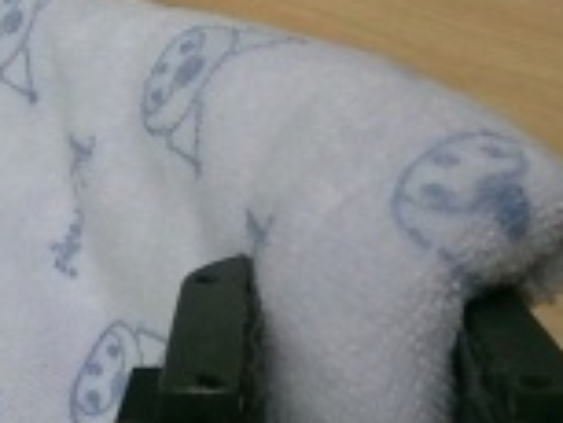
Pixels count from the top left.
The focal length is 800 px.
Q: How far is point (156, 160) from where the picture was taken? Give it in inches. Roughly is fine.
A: Approx. 5 inches.
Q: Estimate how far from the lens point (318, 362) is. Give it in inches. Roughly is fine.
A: Approx. 3 inches.
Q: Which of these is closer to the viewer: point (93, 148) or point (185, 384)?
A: Point (185, 384).
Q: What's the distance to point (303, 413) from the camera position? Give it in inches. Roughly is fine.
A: Approx. 3 inches.
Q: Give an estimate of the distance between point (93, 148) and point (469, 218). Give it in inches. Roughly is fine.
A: Approx. 3 inches.
